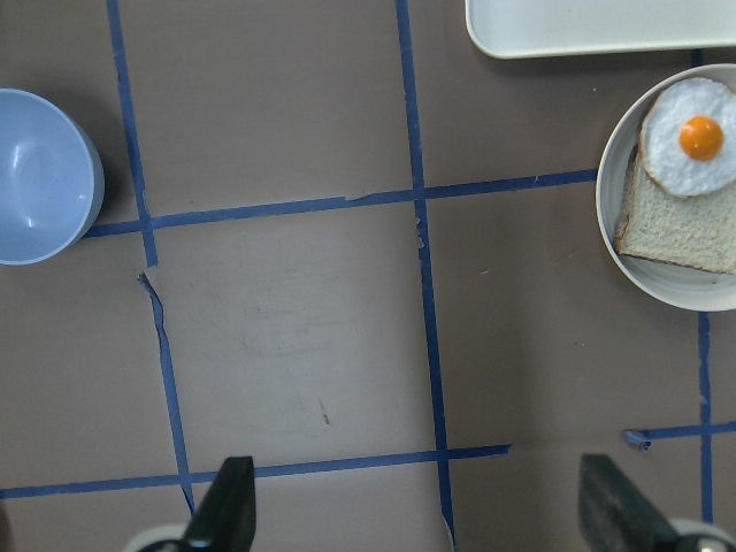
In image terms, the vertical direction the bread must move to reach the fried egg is up.
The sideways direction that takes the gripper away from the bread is left.
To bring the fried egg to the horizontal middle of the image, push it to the left.
